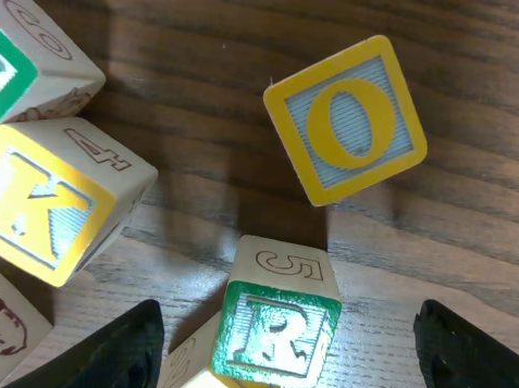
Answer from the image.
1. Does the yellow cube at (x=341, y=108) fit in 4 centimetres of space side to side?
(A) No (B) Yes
B
